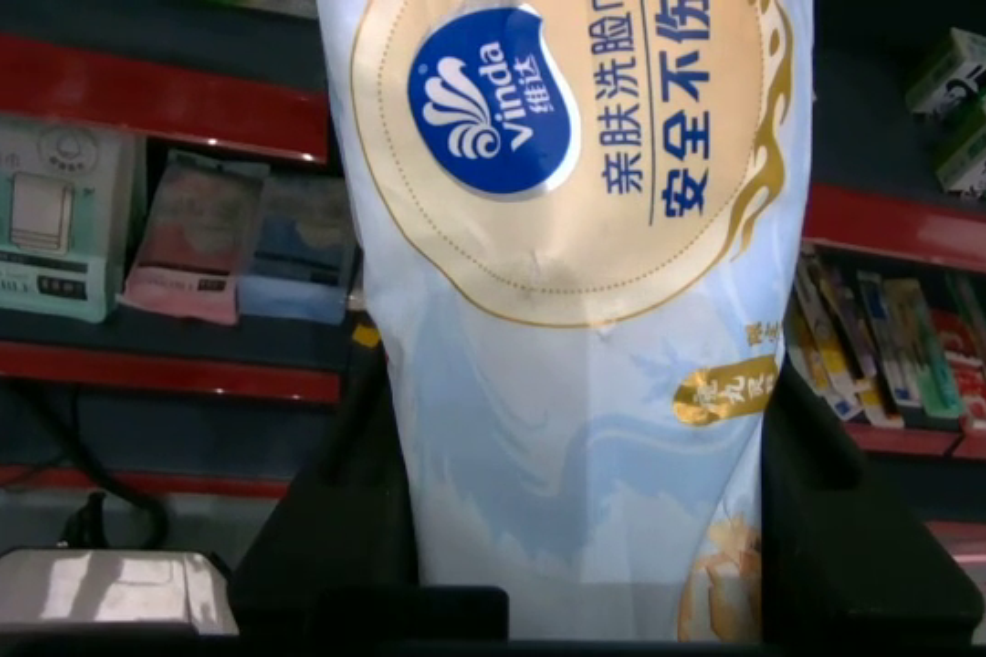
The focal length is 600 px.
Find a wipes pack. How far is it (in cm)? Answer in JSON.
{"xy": [35, 176], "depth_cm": 60.9}
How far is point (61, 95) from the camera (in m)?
0.317
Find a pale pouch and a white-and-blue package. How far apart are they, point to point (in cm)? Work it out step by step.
Pale pouch: pixel (201, 219), depth ≈ 69.8 cm
White-and-blue package: pixel (294, 283), depth ≈ 68.6 cm
Gap across the image ≈ 13.7 cm
Depth gap = 69.8 - 68.6 = 1.2 cm
Total distance = √(gap across the image² + depth gap²) = √(13.7² + 1.2²) = 13.8 cm
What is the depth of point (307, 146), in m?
0.342
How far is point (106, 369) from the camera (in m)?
0.669
